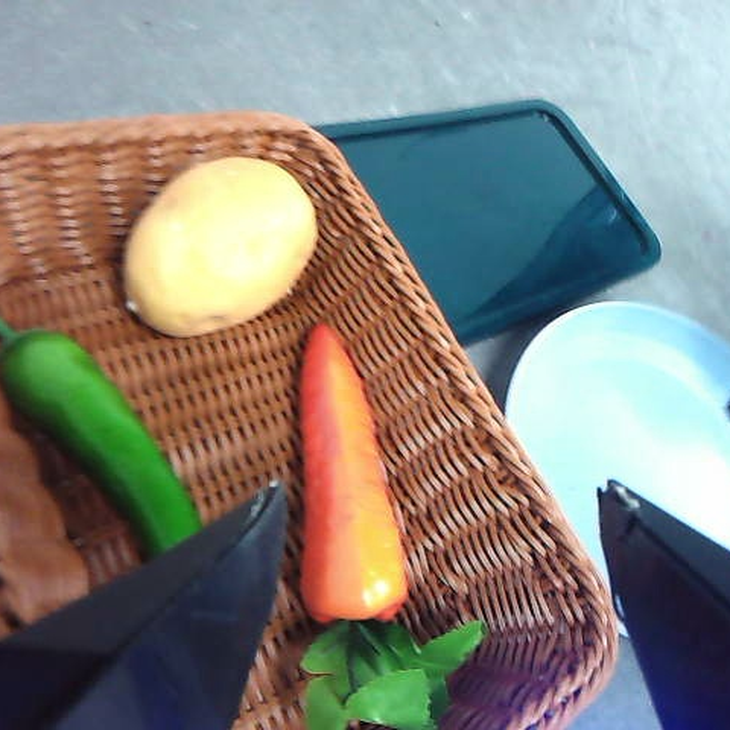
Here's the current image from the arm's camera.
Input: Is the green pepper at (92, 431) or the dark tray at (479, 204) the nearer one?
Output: The green pepper
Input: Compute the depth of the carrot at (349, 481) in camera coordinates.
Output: ~27.9 centimetres
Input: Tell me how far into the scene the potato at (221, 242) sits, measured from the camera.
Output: ~27.8 centimetres
